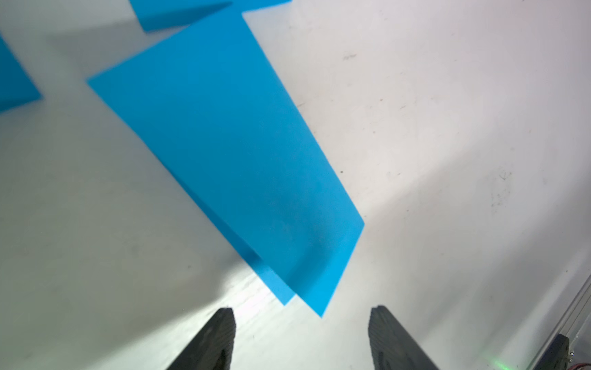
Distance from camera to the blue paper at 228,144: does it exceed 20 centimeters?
no

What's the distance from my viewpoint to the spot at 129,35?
7.6 centimeters

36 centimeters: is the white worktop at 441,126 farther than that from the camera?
no

